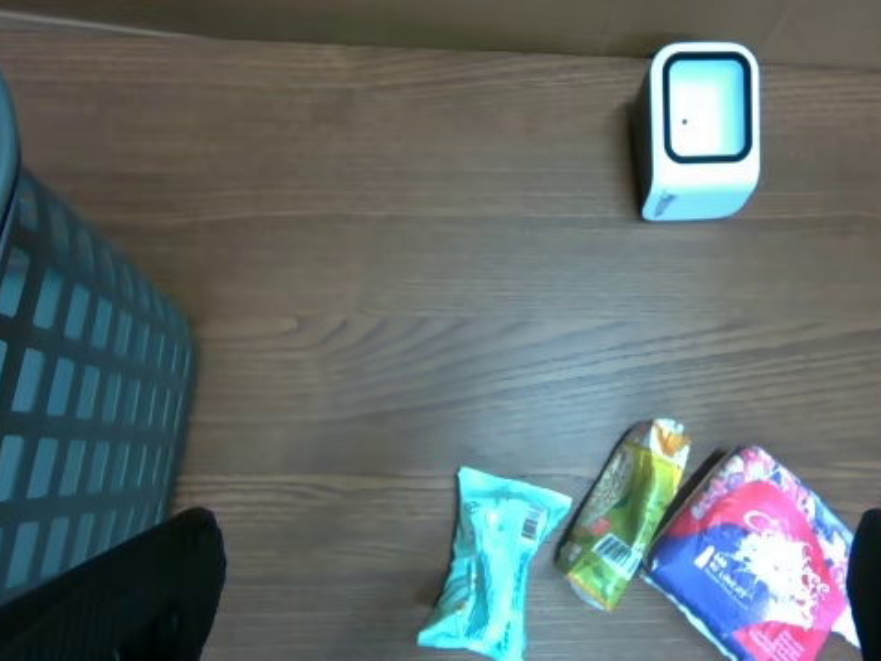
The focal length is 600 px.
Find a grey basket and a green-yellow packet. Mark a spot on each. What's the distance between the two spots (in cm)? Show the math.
Grey basket: pixel (65, 347), depth: about 27.4 cm
Green-yellow packet: pixel (602, 551), depth: about 40.5 cm
Difference across the image: about 30.1 cm
Depth difference = 40.5 - 27.4 = 13.1 cm
Total distance = sqrt(difference across the image^2 + depth difference^2) = sqrt(30.1^2 + 13.1^2) = 32.8 cm
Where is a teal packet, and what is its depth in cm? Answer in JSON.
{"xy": [512, 513], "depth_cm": 43.1}
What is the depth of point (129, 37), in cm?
51.8
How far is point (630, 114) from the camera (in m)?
0.546
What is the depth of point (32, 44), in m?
0.508
